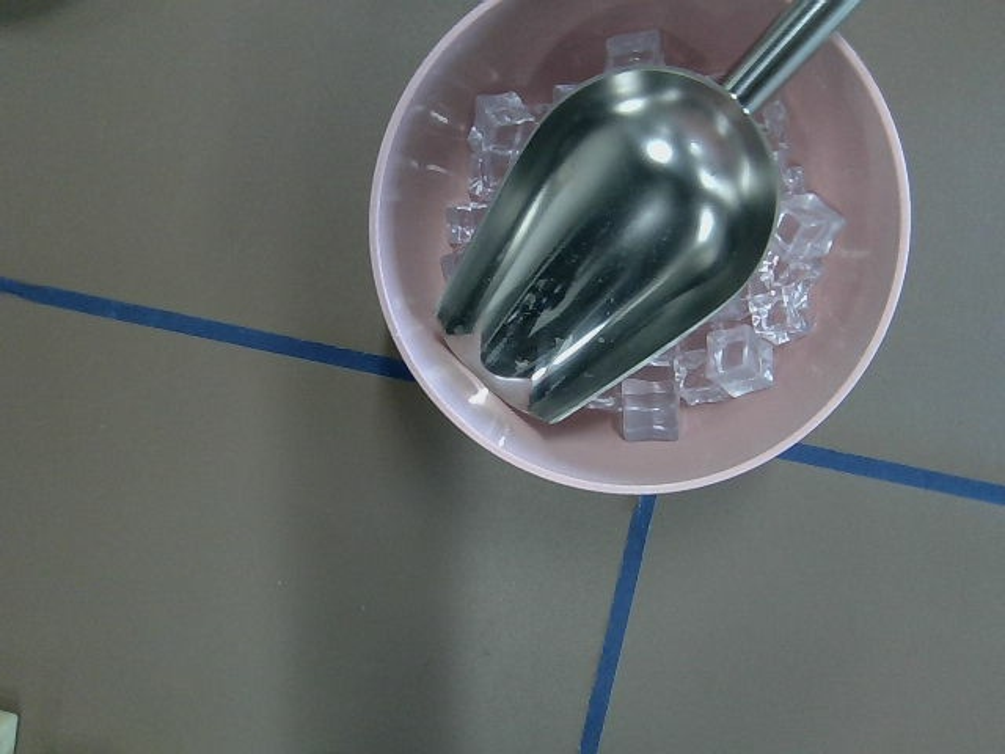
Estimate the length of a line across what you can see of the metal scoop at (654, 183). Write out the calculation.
Real size ≈ 9.4 cm
Edges: (548, 116), (763, 252)
Size in pixels = √((763 - 548)² + (252 - 116)²) = 254 px
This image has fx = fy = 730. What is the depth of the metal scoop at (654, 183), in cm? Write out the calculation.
Depth = focal length × real size / size in pixels = 730 × 9.4 / 254 = 27.0 cm
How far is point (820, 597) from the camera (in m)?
0.37
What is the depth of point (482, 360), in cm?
31.1
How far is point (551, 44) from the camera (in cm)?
30.3
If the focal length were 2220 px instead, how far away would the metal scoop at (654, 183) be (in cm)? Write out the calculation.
Depth = focal length × real size / size in pixels = 2220 × 9.4 / 254 = 82.2 cm
